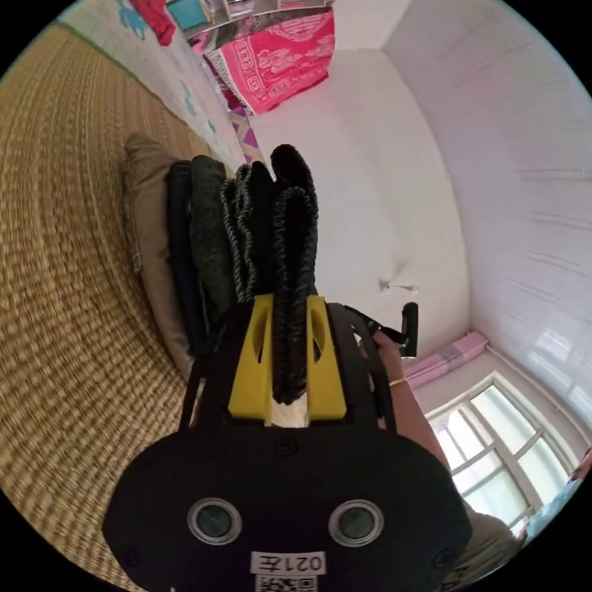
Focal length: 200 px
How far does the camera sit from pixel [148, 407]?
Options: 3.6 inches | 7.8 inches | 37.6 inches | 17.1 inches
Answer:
7.8 inches
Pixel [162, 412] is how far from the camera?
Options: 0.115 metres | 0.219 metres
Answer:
0.219 metres
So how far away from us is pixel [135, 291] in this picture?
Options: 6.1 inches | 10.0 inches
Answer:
10.0 inches
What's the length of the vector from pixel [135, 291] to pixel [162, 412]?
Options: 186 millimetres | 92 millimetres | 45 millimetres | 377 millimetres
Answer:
186 millimetres
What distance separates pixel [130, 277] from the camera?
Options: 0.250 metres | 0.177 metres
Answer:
0.250 metres
